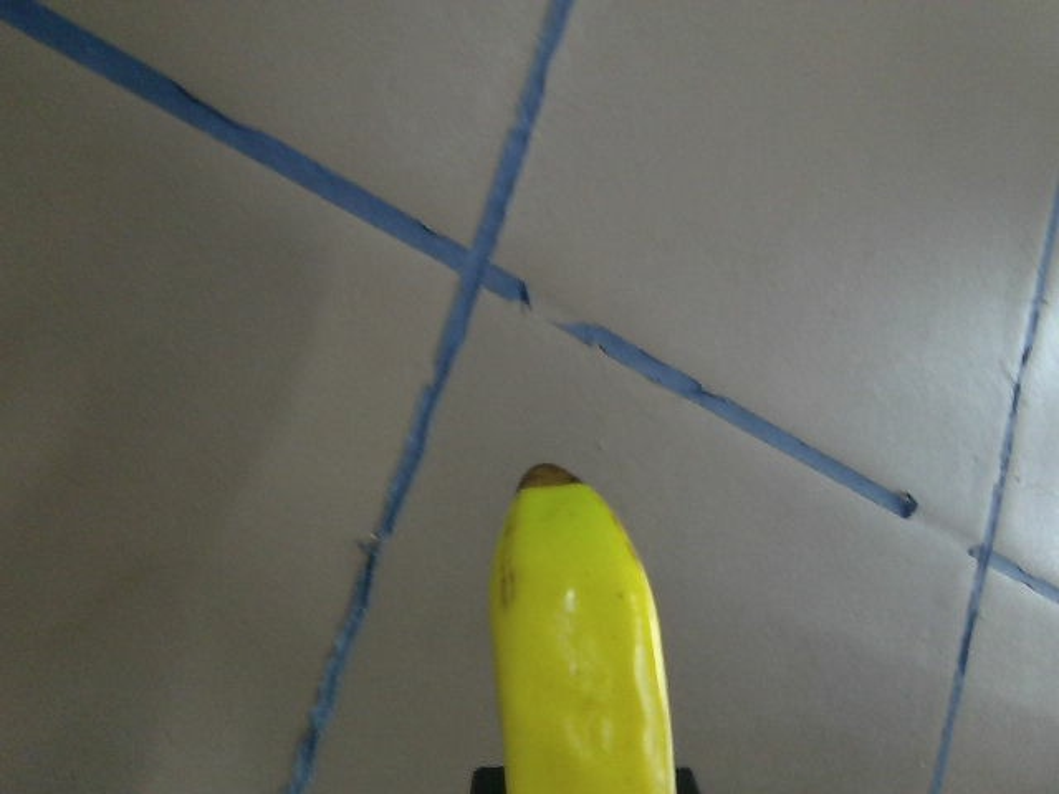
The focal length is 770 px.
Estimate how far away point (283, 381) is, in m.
0.258
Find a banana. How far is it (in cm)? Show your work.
Pixel: (571, 604)
Opposite edges: (494, 639), (657, 624)
Span in pixels = sqrt((657 - 494)^2 + (639 - 624)^2) = 164 px
Real span ≈ 3.2 cm
Depth = focal length * real span / span in pixels = 770 * 3.2 / 164 = 15.0 cm
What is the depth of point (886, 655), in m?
0.438
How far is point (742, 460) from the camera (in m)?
0.374
